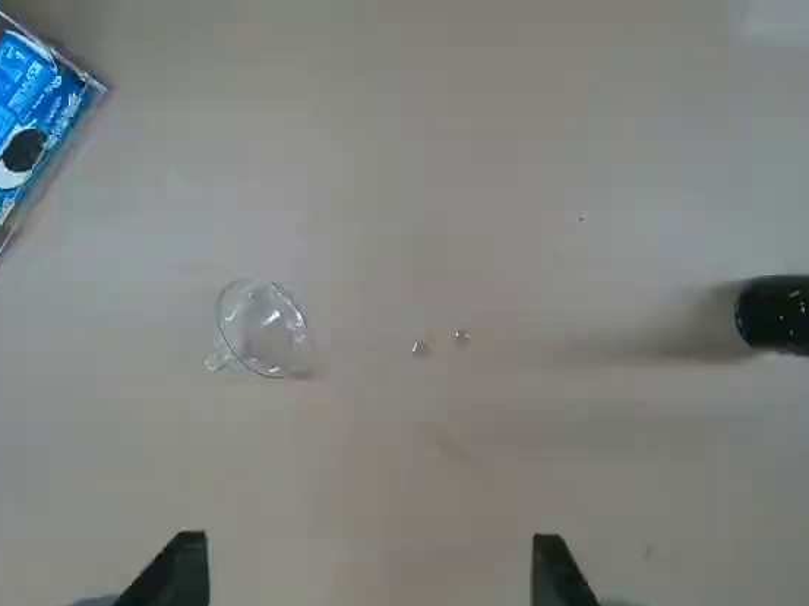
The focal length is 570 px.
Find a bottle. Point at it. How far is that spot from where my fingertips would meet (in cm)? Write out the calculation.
Where the fingertips would meet: pixel (373, 543), depth ≈ 15.6 cm
Bottle: pixel (805, 315), depth ≈ 53.6 cm
Ahead = object depth - fingertip depth = 53.6 - 15.6 = 38.0 cm
Right of the fingertips ≈ 39.2 cm
Down from the fingertips ≈ -9.3 cm
Total distance = √(ahead² + right² + down²) = √(38.0² + 39.2² + (-9.3)²) = 55.4 cm
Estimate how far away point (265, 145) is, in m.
0.61
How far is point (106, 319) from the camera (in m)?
0.63
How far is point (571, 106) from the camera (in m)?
0.61
